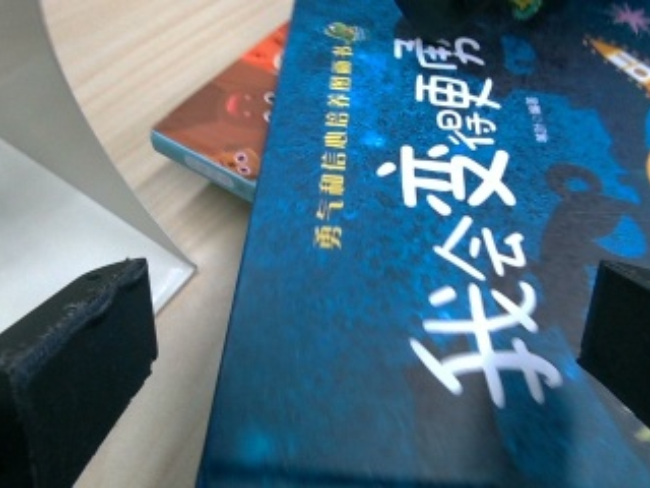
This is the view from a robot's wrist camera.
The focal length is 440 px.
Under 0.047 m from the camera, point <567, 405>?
no
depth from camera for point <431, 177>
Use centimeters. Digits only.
12.4
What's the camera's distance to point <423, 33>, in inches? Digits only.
6.6
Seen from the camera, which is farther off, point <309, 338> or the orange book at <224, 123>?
orange book at <224, 123>
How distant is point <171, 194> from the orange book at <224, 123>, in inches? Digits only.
1.7
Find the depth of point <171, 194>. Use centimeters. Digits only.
17.8
